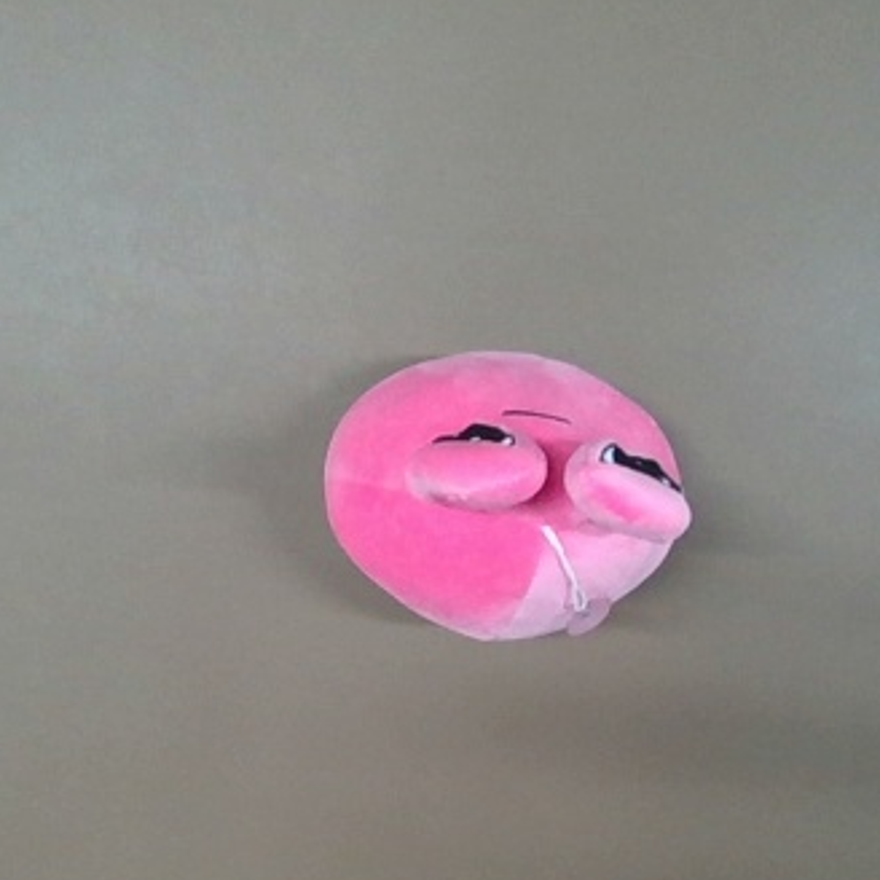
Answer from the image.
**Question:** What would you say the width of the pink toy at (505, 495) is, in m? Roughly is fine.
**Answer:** 0.16 m

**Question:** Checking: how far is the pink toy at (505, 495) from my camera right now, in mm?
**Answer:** 443 mm

